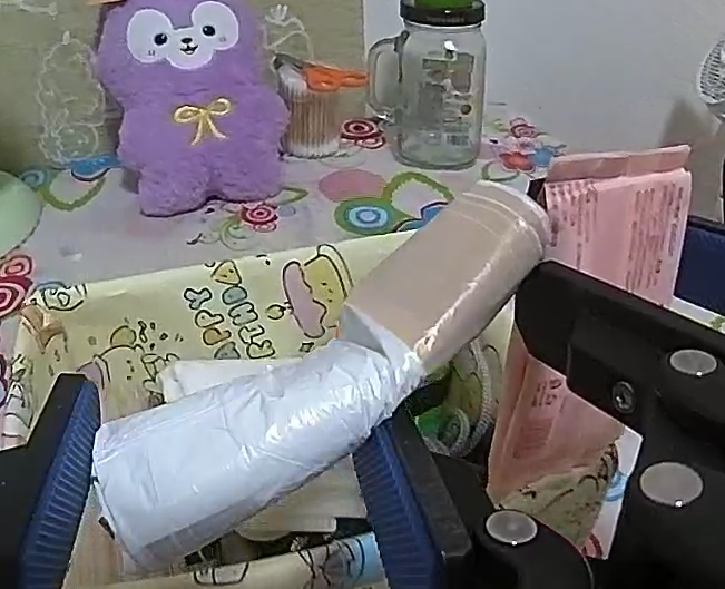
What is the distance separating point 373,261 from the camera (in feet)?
1.030

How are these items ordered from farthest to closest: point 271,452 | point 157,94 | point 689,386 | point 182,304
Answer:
point 157,94 > point 182,304 > point 271,452 > point 689,386

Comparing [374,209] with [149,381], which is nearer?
[149,381]

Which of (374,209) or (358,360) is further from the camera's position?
(374,209)

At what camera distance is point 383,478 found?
0.338 ft

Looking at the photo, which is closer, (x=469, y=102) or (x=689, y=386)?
(x=689, y=386)

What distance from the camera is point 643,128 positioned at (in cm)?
84.6

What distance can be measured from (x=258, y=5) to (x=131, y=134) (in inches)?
7.58

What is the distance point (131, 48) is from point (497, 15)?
0.396 m

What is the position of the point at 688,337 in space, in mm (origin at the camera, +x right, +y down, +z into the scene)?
(50, 8, 96)

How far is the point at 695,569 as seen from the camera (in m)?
0.055

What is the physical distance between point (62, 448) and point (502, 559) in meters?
0.064

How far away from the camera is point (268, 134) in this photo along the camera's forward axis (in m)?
0.533

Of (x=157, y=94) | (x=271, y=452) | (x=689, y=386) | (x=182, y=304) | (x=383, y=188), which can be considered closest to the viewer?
(x=689, y=386)

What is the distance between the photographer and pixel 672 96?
2.746ft

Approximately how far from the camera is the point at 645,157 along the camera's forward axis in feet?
0.431

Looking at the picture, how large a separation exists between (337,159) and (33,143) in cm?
29.0

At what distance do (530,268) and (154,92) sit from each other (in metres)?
0.442

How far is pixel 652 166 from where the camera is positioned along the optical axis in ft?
0.436

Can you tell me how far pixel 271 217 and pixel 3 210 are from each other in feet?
0.708

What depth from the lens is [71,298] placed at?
0.272 m

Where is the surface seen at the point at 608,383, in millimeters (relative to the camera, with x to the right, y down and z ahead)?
(39, 14, 103)

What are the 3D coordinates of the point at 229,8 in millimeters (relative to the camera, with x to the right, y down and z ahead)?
(-104, -235, 521)
